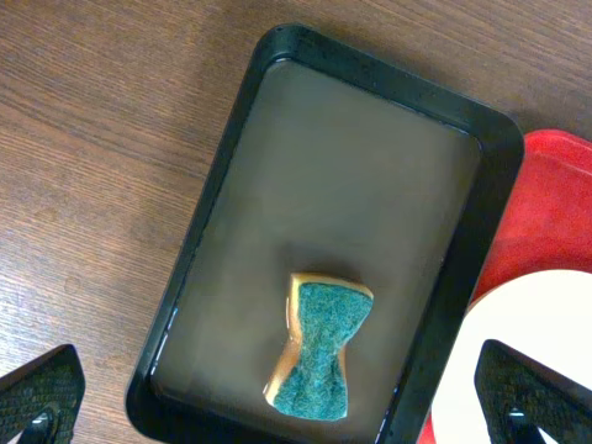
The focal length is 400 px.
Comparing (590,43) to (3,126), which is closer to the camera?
(3,126)

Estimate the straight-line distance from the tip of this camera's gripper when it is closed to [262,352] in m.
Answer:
0.20

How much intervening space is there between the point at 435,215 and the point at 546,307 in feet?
0.38

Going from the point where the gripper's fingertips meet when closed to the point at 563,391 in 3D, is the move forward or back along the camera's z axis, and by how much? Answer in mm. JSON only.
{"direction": "back", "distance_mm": 25}

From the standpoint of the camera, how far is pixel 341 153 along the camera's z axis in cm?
29.0

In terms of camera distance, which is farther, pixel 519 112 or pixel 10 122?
pixel 519 112

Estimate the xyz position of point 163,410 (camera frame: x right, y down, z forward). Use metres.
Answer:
(-0.090, 0.128, 0.268)

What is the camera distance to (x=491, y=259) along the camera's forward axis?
0.31 m

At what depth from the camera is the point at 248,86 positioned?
267 millimetres

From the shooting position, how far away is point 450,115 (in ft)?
0.95

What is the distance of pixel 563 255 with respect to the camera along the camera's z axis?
31.8 centimetres

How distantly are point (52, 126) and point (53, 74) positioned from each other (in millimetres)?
35

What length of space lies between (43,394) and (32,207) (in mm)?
228

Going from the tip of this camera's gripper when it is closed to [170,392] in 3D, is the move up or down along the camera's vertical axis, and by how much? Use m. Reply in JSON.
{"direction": "down", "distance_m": 0.086}

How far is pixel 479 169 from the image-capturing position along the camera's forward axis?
0.30 m

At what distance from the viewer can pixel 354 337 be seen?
29.4cm

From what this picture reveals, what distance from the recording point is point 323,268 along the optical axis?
290mm

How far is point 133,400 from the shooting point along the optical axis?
0.25 metres

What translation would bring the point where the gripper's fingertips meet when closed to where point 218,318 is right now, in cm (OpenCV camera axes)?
(-5.0, 3.4, 18.5)

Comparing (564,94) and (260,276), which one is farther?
(564,94)

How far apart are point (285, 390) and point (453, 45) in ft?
0.91

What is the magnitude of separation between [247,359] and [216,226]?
97mm

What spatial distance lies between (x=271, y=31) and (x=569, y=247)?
0.28m

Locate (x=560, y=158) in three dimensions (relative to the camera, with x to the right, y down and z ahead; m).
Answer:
(0.204, -0.049, 0.314)

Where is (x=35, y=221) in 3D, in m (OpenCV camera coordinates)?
(-0.176, 0.000, 0.263)
